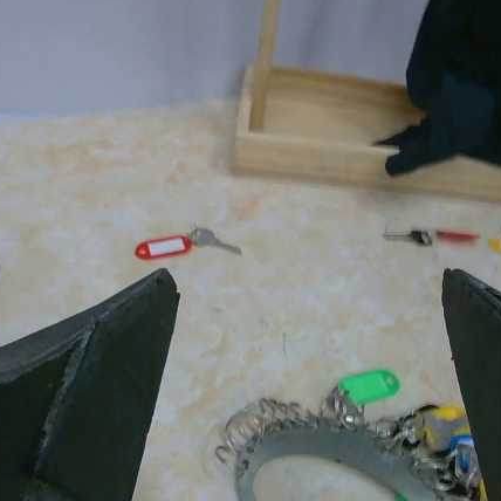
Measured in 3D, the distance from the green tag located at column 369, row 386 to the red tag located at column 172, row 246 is 20.9 cm.
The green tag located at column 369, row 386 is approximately 2.0 cm in width.
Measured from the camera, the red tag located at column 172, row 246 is 41.1 cm away.
